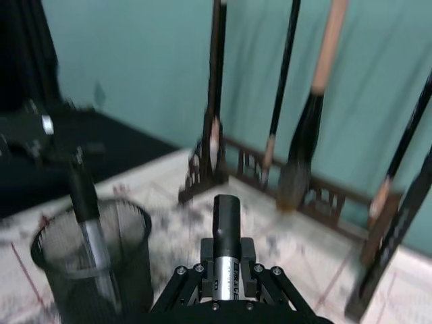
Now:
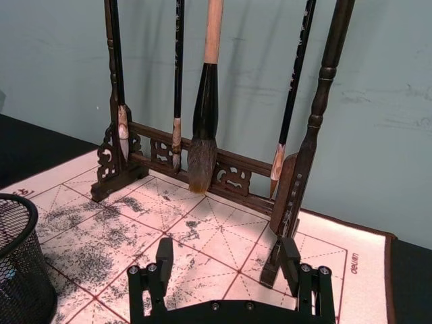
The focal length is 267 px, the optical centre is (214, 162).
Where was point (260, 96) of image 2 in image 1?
[356, 116]
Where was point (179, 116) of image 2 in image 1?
[274, 136]
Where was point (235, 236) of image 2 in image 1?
[319, 260]
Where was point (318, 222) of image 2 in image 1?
[412, 258]
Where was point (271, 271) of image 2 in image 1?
[358, 305]
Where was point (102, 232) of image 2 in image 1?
[189, 234]
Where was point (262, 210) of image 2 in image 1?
[353, 237]
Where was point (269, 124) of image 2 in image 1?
[363, 145]
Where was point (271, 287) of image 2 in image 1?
[358, 321]
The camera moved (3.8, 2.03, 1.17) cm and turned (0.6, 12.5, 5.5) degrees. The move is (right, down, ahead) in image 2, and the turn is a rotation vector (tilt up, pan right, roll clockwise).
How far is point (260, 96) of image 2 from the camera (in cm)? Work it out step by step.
In image 1: (356, 116)
Lens distortion: small
With the camera's turn undone = (356, 116) rotated by (-0.6, -12.5, -5.5) degrees = (284, 113)
Shift in x = 284 − 260 = 24 px
Pixels from centre = 284 − 214 = 70 px
Depth = (focal length × move right − pixels from centre × move ahead) / shift = (267 × 3.8 − 70 × 1.17) / 24 = (1014.6 − 81.9) / 24 = 932.7 / 24 = 38.9 cm
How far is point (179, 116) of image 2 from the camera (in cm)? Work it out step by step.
In image 1: (274, 136)
Lens distortion: small
With the camera's turn undone = (274, 136) rotated by (-0.6, -12.5, -5.5) degrees = (212, 137)
Shift in x = 212 − 179 = 33 px
Pixels from centre = 212 − 214 = -2 px
Depth = (focal length × move right − pixels from centre × move ahead) / shift = (267 × 3.8 − (-2) × 1.17) / 33 = (1014.6 − (-2.34)) / 33 = 1016.94 / 33 = 30.8 cm
